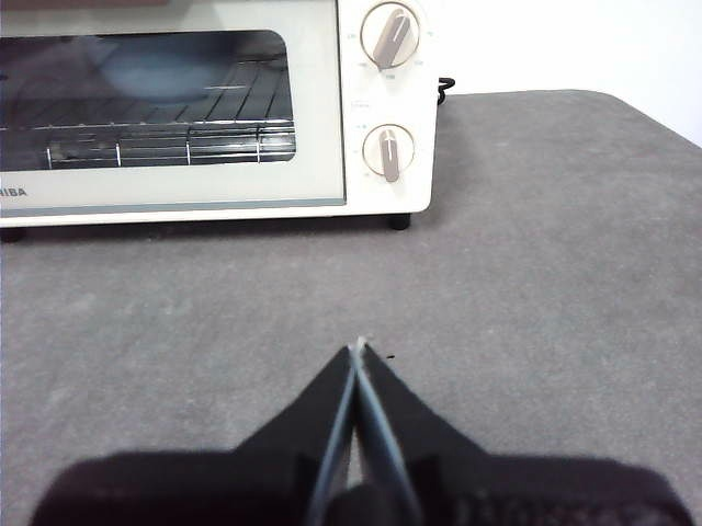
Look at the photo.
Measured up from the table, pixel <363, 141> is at 3 inches.
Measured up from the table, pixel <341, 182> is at 2 inches.
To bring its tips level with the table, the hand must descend 4 inches.
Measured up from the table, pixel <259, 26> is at 6 inches.
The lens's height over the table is 8 inches.
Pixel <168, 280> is 0 inches above the table.
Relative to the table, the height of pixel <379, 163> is 3 inches.
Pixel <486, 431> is 0 inches above the table.
